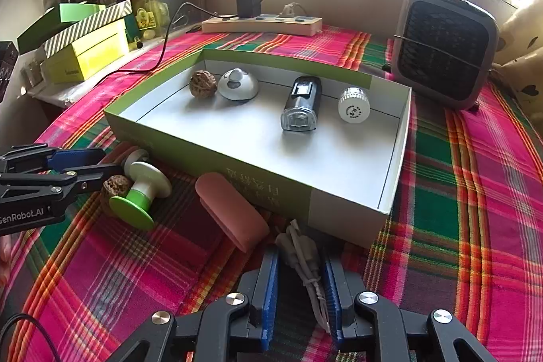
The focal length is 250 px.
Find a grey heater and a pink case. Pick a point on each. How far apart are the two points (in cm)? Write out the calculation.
Grey heater: pixel (444, 47), depth ≈ 19.6 cm
Pink case: pixel (236, 216), depth ≈ 12.0 cm
Difference across the image ≈ 25.1 cm
Depth difference = 19.6 − 12.0 = 7.6 cm
Total distance = √(difference across the image² + depth difference²) = √(25.1² + 7.6²) = 26.2 cm
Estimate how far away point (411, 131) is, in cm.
20.6
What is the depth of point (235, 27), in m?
0.409
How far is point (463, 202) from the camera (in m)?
0.155
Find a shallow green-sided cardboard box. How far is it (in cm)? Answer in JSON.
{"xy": [356, 220], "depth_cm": 11.7}
